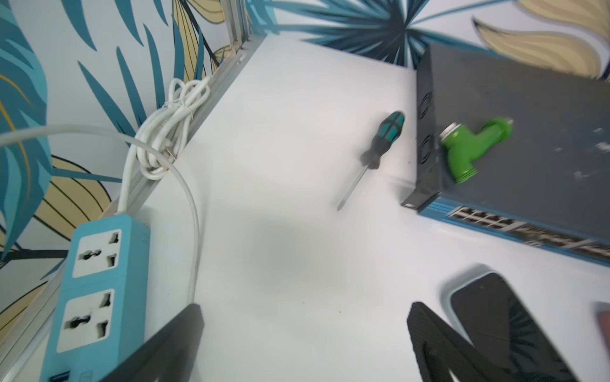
Compared with the jaws, the green fitting is off to the right.
The approach-axis offset between the TCP and the screwdriver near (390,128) is 22.1 centimeters.
From the lens, the green fitting is about 22.4 centimeters away.
In the photo, the screwdriver is found to the right of the gripper.
